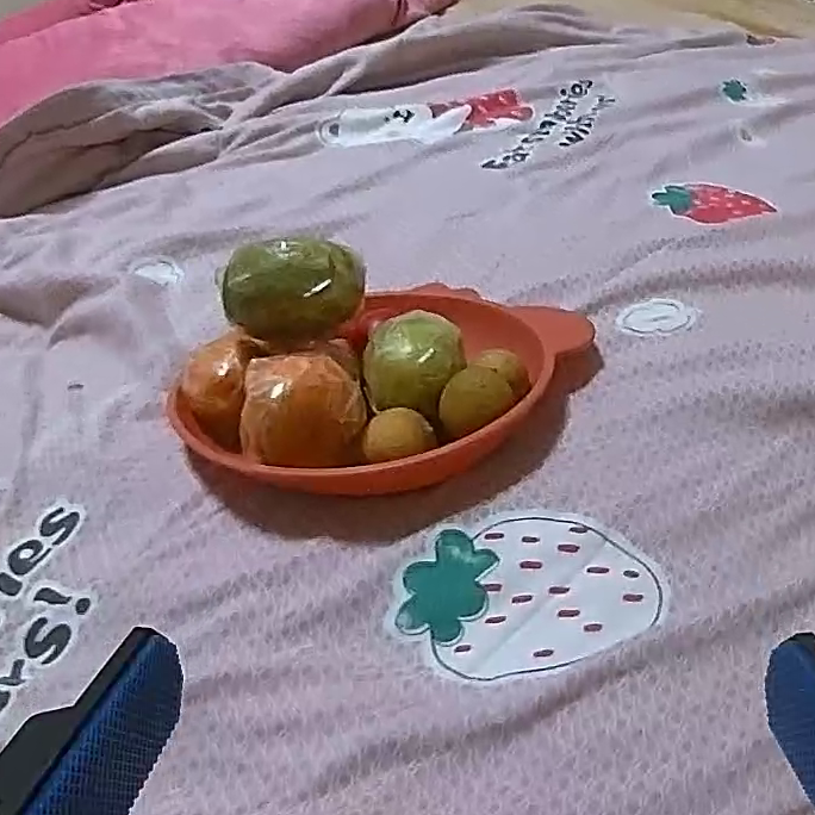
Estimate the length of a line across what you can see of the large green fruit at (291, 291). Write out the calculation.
Physical size ≈ 5.4 cm
Opposite edges: (222, 301), (365, 282)
Size in pixels = √((365 − 222)² + (301 − 282)²) = 144 px
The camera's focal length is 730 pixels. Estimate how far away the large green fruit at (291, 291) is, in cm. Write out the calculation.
Distance = focal length × physical size ÷ size in pixels = 730 × 5.4 ÷ 144 = 27.4 cm
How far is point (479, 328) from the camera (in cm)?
30.6
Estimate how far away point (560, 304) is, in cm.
31.9
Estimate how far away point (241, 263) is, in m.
0.26
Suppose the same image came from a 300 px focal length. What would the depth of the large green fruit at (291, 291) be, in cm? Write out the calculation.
Distance = focal length × physical size ÷ size in pixels = 300 × 5.4 ÷ 144 = 11.2 cm
